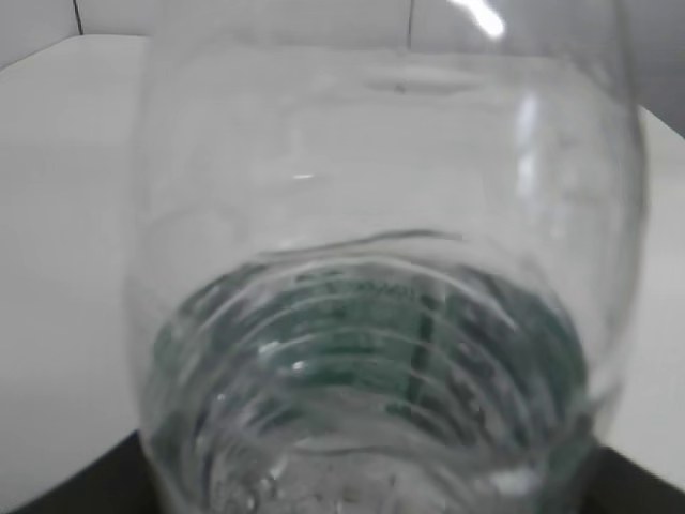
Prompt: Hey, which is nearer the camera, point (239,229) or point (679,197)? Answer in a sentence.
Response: In this photo, of point (239,229) and point (679,197), the one closer to the camera is point (239,229).

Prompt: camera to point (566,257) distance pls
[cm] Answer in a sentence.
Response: From the lens, point (566,257) is about 27.8 centimeters away.

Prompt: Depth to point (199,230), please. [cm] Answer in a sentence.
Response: Along the camera's viewing axis, point (199,230) is 28.3 centimeters out.

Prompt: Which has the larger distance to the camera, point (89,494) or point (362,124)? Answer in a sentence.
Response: Checking point (89,494) against point (362,124), the farther from the camera turns out to be point (362,124).

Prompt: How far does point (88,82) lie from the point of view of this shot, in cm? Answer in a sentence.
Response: The photo places point (88,82) at a depth of 46.9 centimeters.

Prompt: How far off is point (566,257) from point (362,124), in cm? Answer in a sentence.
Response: The estimated distance from point (566,257) to point (362,124) is 18.7 centimeters.

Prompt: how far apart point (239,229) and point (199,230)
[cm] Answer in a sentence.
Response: The segment joining point (239,229) and point (199,230) has a length of 2.1 centimeters.

